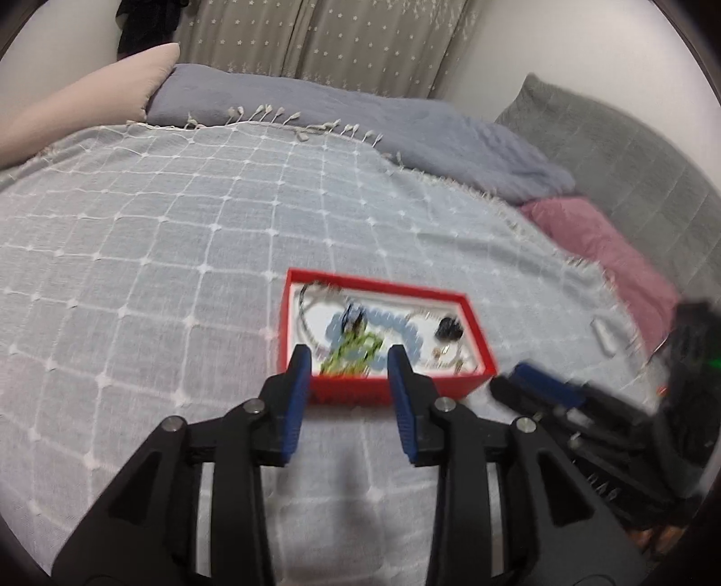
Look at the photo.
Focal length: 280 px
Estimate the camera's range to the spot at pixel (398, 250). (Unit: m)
~0.383 meters

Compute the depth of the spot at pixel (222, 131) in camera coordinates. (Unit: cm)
~49.1 centimeters

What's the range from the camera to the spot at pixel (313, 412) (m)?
~0.198 meters

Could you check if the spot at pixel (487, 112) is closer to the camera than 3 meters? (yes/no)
yes

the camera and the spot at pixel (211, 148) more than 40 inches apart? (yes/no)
no

